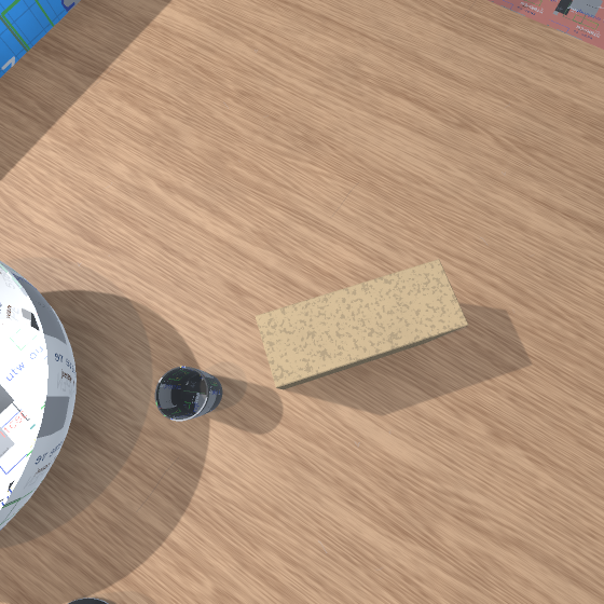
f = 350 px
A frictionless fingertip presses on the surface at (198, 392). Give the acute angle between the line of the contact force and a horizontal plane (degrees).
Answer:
90
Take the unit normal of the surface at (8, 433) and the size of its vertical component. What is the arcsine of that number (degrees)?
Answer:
90
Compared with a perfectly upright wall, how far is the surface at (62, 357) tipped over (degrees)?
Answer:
10
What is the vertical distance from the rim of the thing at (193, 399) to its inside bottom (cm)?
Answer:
6
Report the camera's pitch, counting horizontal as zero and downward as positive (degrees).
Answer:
75
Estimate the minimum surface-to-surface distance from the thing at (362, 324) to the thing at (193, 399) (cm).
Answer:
5
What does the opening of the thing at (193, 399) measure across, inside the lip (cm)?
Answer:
4
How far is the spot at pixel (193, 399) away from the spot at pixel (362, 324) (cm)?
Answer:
18
